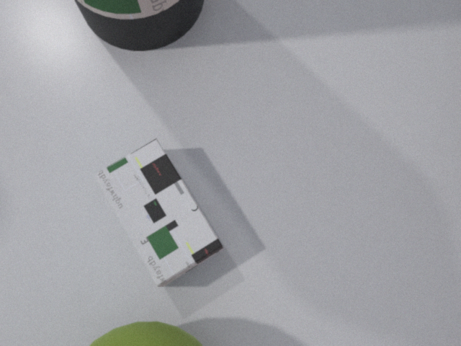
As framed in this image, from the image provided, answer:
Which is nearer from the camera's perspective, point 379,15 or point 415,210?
point 415,210

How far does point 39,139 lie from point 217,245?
14.0 cm

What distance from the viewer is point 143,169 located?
0.278m

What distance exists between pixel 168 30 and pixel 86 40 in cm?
6.1

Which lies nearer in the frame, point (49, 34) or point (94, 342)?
point (94, 342)

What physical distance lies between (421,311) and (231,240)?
122 millimetres

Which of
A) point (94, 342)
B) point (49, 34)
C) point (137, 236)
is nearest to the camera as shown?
point (94, 342)

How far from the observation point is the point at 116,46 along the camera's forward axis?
0.324 meters

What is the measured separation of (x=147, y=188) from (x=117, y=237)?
1.68 inches

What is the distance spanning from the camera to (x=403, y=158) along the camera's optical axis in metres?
0.306

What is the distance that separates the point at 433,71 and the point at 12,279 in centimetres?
30.4

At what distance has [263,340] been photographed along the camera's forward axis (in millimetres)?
280

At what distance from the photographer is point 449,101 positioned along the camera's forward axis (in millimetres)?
315

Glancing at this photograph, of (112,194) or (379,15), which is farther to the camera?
(379,15)

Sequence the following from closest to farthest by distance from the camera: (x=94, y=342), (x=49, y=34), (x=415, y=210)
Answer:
1. (x=94, y=342)
2. (x=415, y=210)
3. (x=49, y=34)

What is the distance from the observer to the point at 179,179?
276 millimetres

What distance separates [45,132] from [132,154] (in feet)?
0.236

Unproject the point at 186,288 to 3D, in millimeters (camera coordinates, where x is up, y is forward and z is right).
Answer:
(-70, 287, -27)

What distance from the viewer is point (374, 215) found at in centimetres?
29.7

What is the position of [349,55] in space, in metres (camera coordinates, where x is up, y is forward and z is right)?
(0.080, 0.323, 0.081)

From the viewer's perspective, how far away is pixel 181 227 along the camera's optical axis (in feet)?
0.885

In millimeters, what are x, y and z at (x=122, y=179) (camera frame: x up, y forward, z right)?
(-4, 277, -63)

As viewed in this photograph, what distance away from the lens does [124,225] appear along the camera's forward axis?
0.886 ft
